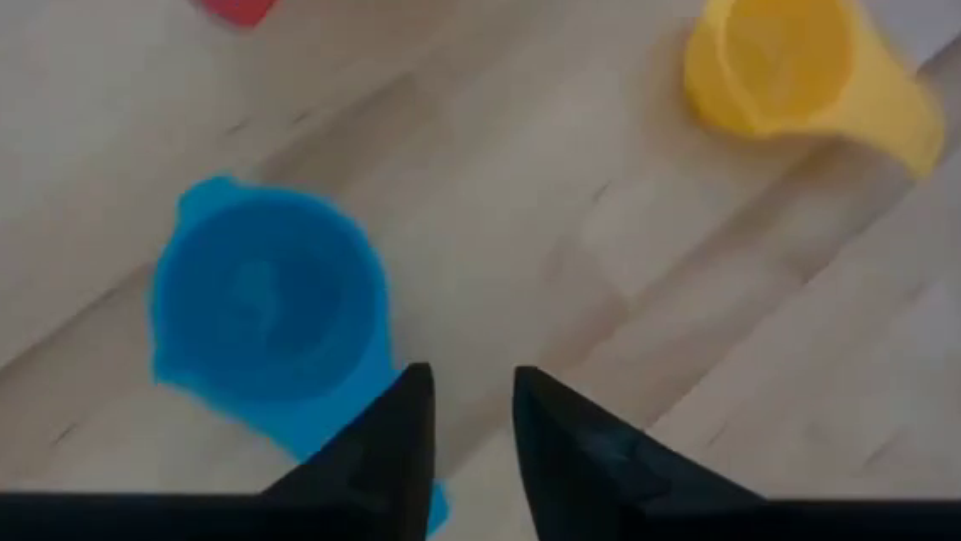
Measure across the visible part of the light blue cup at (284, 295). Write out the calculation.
Actual span ≈ 7.4 cm
Opposite edges: (220, 409), (334, 207)
Span in pixels = √((334 − 220)² + (409 − 207)²) = 232 px
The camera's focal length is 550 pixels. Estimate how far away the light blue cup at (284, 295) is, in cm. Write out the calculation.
Distance from the camera = focal length × actual span / span in pixels = 550 × 7.4 / 232 = 17.5 cm
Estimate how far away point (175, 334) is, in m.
0.170
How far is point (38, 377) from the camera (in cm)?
19.8
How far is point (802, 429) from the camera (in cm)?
26.3
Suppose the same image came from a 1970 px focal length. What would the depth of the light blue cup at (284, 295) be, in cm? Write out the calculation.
Distance from the camera = focal length × actual span / span in pixels = 1970 × 7.4 / 232 = 62.8 cm
